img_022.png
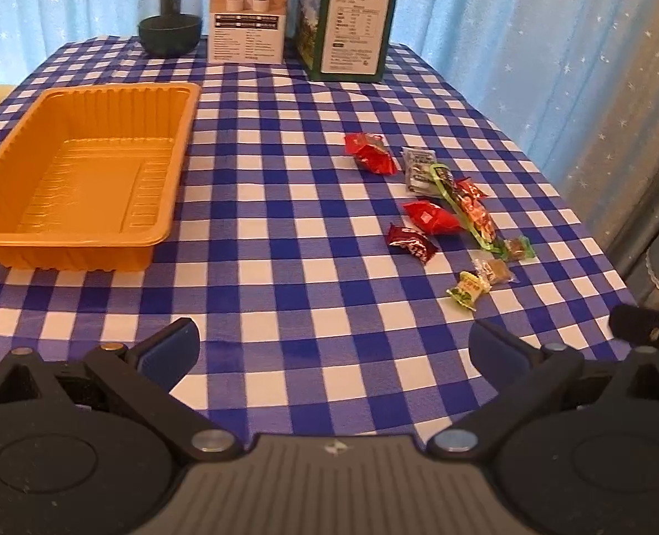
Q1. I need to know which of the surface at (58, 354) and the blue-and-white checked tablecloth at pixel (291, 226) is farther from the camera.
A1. blue-and-white checked tablecloth at pixel (291, 226)

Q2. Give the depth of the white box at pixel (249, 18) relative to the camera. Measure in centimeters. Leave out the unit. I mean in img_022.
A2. 59.7

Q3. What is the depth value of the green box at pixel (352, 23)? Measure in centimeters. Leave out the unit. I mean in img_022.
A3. 56.4

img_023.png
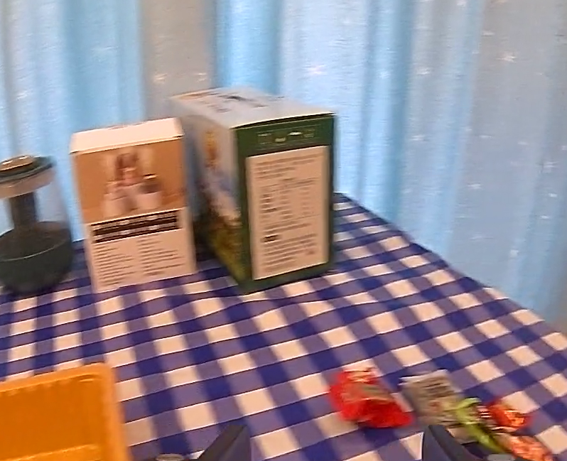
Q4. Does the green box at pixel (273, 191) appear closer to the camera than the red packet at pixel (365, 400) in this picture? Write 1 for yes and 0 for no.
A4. 0

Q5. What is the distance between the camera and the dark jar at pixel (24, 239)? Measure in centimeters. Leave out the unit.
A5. 64.5

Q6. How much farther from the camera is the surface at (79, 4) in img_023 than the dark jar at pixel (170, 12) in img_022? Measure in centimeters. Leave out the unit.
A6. 20.7

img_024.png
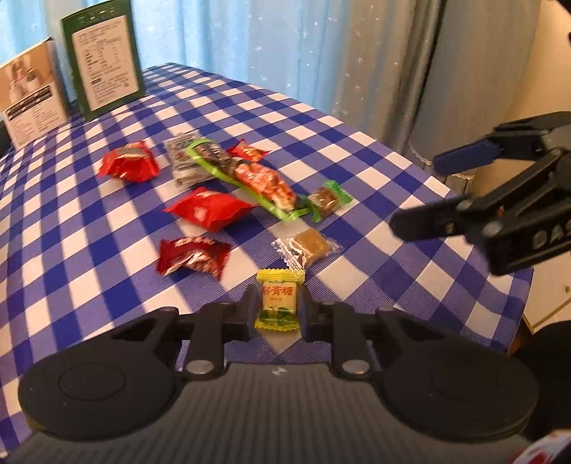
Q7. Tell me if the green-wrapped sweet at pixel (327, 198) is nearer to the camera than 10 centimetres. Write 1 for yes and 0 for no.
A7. 0

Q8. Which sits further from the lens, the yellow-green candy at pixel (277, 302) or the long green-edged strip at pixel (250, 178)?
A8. long green-edged strip

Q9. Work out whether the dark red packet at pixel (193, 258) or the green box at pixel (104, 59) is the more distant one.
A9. green box

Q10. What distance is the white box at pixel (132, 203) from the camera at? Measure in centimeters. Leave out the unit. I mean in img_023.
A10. 62.5

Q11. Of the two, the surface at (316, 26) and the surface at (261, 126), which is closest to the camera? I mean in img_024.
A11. surface at (261, 126)

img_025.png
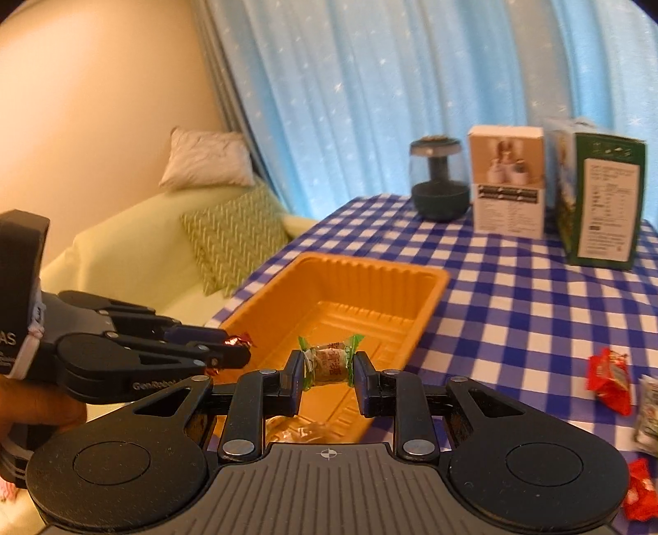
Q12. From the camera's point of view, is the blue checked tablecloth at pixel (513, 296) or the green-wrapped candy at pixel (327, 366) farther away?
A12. blue checked tablecloth

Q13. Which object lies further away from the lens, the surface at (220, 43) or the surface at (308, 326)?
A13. surface at (220, 43)

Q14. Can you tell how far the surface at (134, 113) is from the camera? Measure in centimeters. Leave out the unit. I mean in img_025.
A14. 114.2

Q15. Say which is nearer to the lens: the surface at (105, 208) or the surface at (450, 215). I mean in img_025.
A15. surface at (450, 215)

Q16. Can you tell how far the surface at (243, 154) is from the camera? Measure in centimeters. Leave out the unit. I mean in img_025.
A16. 134.5

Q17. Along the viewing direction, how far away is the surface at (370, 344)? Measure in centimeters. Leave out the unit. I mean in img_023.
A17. 53.9

